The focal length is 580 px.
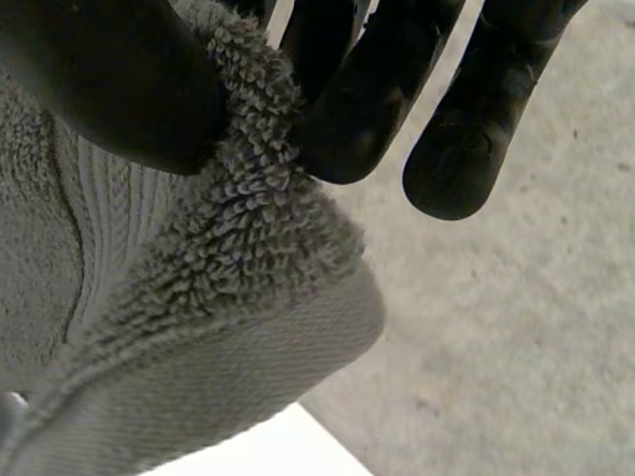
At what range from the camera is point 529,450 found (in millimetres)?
660

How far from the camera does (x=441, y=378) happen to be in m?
0.68

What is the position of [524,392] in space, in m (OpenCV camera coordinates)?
(0.225, 0.169, 0.659)

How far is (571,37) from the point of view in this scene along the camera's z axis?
0.63 metres

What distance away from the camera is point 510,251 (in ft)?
2.15

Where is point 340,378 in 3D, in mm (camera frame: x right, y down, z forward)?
(27, 171, 717)

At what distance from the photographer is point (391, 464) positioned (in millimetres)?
704

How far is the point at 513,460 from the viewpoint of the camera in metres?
0.67

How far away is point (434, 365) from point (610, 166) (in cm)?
28.5

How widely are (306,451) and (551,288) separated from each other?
322 millimetres

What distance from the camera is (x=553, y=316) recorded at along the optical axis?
0.65 metres

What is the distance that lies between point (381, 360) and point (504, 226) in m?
0.21

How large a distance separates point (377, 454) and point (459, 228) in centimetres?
28.7

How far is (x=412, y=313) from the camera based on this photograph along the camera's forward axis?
691 millimetres

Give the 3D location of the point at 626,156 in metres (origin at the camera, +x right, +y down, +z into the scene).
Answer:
(0.317, -0.084, 0.621)

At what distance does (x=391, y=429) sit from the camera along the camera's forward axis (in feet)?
2.30

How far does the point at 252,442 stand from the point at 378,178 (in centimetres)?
32.9

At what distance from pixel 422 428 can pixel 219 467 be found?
0.26 m
